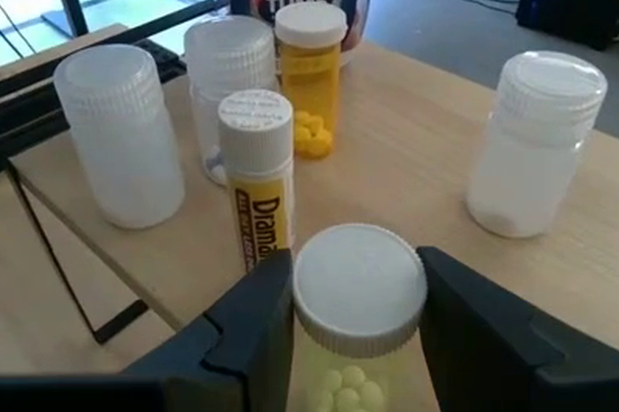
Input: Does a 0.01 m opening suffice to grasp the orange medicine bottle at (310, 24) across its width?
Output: no
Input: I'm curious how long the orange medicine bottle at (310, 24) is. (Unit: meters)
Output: 0.06
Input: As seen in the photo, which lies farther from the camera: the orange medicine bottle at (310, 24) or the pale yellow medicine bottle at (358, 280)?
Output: orange medicine bottle
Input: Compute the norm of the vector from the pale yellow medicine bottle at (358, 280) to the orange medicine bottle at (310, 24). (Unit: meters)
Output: 0.12
